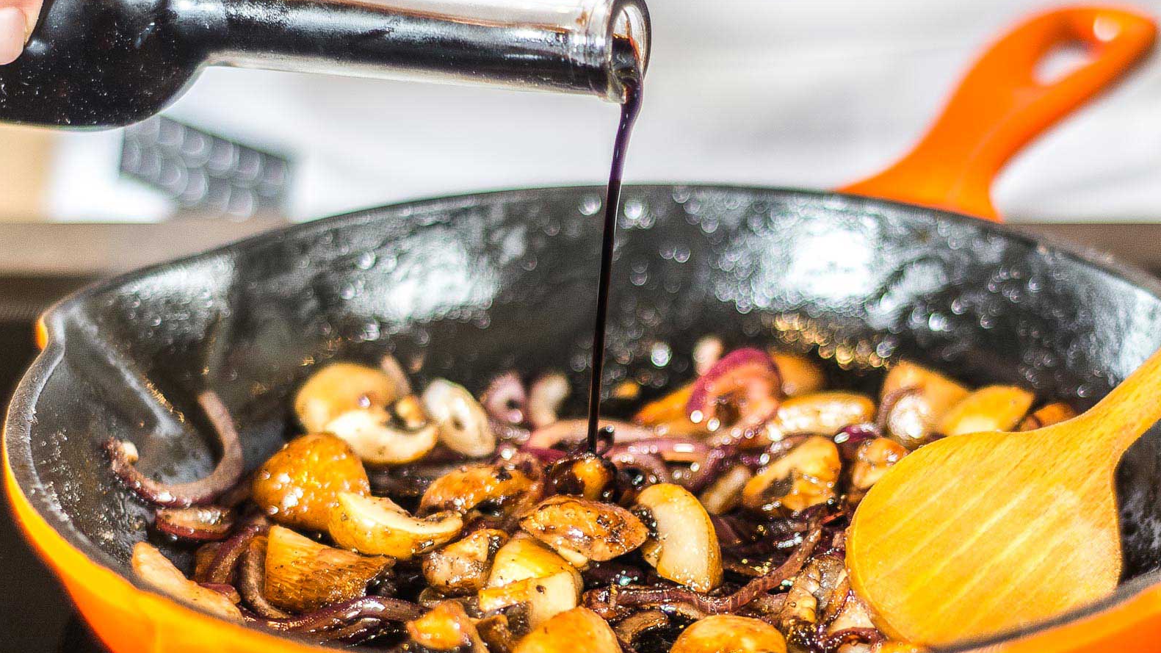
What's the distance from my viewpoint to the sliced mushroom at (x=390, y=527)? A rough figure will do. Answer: 391 mm
